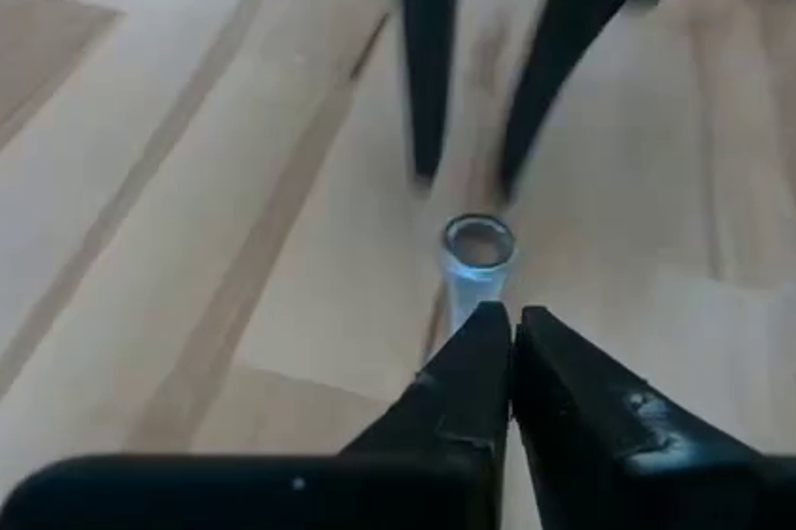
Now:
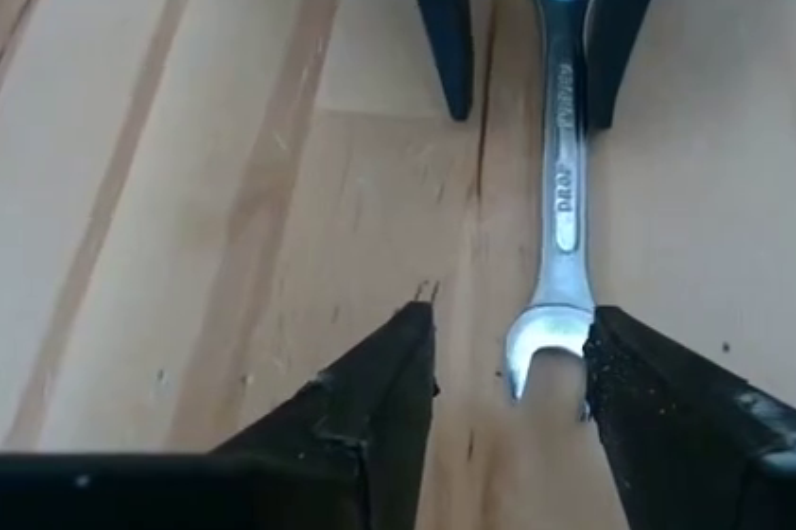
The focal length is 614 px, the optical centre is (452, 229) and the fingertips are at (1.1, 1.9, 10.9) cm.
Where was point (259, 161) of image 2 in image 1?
[160, 406]
